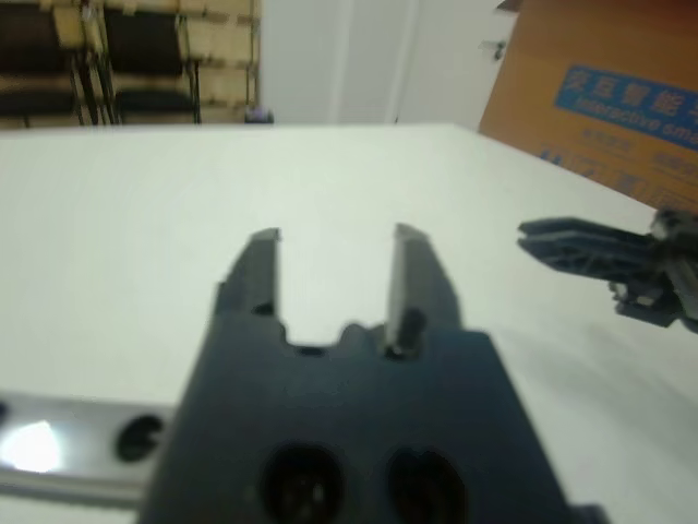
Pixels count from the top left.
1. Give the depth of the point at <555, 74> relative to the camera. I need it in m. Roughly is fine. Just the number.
1.2
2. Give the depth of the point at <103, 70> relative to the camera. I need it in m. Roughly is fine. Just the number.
1.9
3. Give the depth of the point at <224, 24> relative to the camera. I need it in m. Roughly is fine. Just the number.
2.2
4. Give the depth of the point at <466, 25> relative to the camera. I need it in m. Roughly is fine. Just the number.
2.1
